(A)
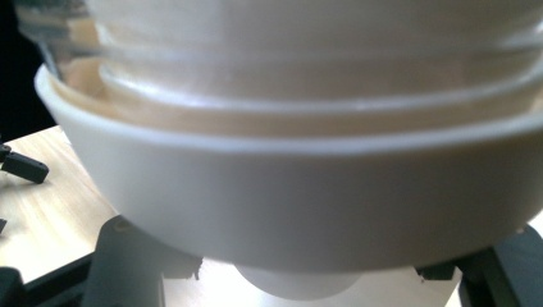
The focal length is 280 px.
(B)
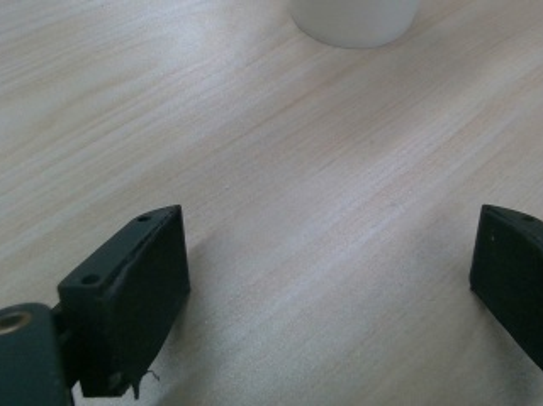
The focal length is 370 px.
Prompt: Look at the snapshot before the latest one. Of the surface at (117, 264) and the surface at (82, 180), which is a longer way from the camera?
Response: Checking the surface at (117, 264) against the surface at (82, 180), the farther from the camera turns out to be the surface at (82, 180).

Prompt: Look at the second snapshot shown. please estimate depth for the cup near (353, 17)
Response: The estimated depth of the cup near (353, 17) from the camera is 147mm.

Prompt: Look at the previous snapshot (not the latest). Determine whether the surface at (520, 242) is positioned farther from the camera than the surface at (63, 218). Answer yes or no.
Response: no

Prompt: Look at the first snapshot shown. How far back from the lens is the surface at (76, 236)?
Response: Along the camera's viewing axis, the surface at (76, 236) is 261mm out.

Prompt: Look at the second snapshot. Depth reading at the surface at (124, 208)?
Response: The surface at (124, 208) sits 124mm from the camera.

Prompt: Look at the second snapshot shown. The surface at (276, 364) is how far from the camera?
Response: Relative to the camera, the surface at (276, 364) sits at a depth of 98mm.

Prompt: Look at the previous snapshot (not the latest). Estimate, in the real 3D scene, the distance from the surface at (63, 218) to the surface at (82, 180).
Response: Measured point to point, the surface at (63, 218) and the surface at (82, 180) are 64mm apart.

